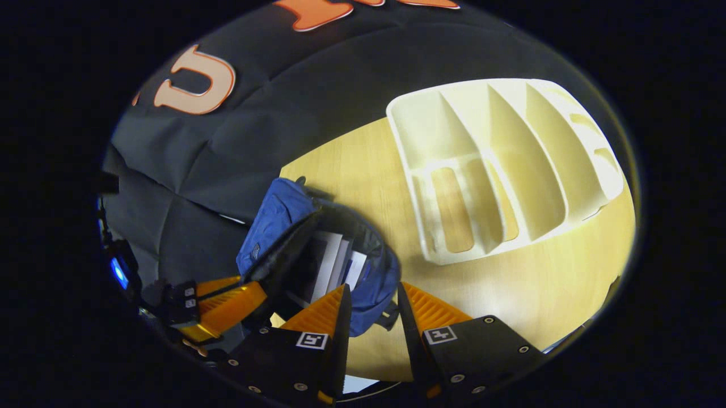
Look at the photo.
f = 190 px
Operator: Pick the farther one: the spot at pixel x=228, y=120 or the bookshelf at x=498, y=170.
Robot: spot at pixel x=228, y=120
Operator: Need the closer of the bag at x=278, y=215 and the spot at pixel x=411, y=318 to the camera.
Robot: spot at pixel x=411, y=318
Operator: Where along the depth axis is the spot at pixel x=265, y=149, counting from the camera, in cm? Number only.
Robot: 51.6
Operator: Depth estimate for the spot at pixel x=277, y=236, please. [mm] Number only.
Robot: 332
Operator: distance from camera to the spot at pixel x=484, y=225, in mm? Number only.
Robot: 256
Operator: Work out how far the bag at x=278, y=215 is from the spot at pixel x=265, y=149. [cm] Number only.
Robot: 33.1
